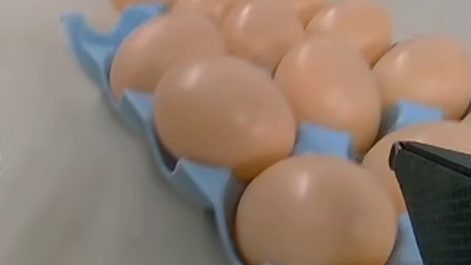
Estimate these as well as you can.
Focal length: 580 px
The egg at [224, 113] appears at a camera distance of 7.5 inches.
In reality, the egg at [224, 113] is 2.0 inches wide.
